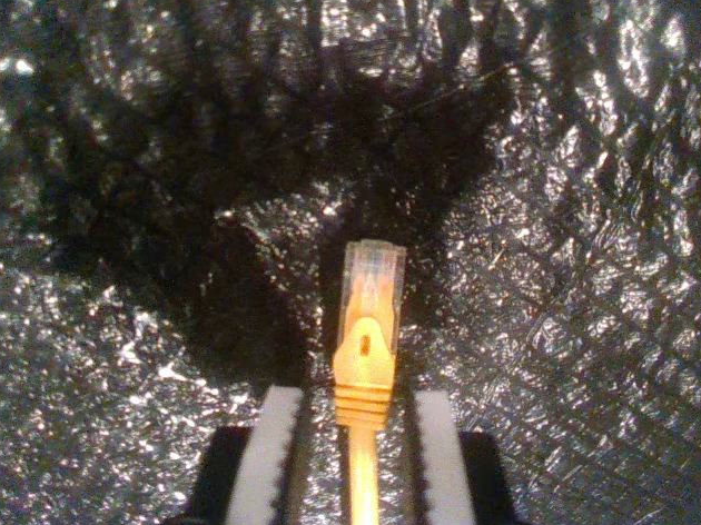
Distance, the spot at column 395, row 164 to the spot at column 586, row 423 (centimeters)?

~9.0 centimetres

Between the spot at column 377, row 219 and the black foam mat at column 574, row 363, which is further from where the shot was taken?

the black foam mat at column 574, row 363

For the spot at column 415, row 300 and the spot at column 655, row 396, whose distance to the camera is larger?

the spot at column 655, row 396

